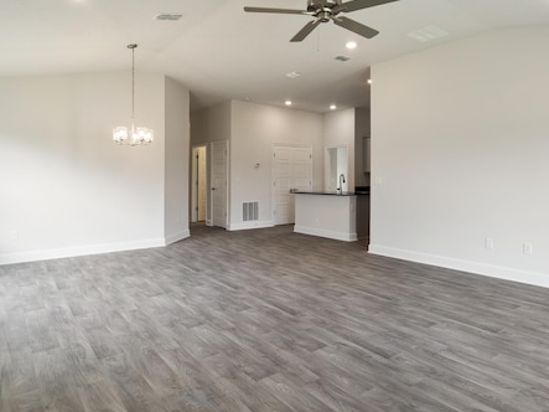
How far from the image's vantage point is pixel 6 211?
222 inches

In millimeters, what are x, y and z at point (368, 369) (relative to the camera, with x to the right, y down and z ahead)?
(617, 1054, 2496)

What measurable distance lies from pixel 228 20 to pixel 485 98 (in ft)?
10.9

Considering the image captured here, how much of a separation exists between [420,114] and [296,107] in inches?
179

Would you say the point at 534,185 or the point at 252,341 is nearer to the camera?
the point at 252,341

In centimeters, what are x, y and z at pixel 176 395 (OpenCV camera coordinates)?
(-56, 108, 227)

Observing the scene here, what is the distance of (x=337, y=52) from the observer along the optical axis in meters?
5.31

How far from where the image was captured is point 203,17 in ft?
13.6

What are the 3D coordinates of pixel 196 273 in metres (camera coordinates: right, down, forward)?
(-1.00, 0.86, 5.01)

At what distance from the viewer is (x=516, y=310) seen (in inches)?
138

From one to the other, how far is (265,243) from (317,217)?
148 centimetres

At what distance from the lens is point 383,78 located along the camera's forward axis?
576 centimetres

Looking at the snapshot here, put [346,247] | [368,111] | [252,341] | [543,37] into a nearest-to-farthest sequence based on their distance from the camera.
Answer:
[252,341]
[543,37]
[346,247]
[368,111]

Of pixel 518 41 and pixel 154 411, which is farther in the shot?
pixel 518 41

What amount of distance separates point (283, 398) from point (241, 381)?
1.05 ft

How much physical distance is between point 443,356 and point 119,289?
3344 mm

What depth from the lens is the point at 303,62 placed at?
19.0 feet

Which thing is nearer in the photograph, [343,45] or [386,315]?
[386,315]

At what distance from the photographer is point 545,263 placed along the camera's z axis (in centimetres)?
421

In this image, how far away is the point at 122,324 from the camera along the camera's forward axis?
3342mm

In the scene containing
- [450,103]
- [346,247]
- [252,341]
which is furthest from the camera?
[346,247]

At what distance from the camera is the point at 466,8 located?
150 inches

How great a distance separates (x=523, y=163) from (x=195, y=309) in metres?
4.03
